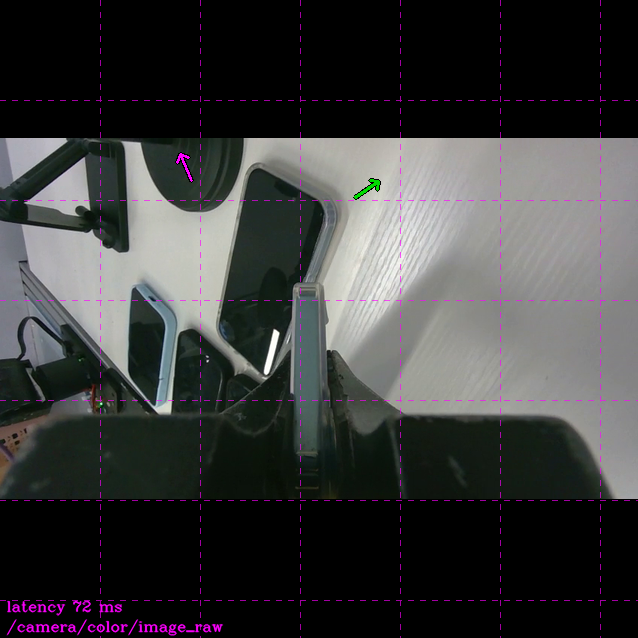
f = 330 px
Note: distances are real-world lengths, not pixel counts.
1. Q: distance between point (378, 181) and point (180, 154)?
16.2 cm
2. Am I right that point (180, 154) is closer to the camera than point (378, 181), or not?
No
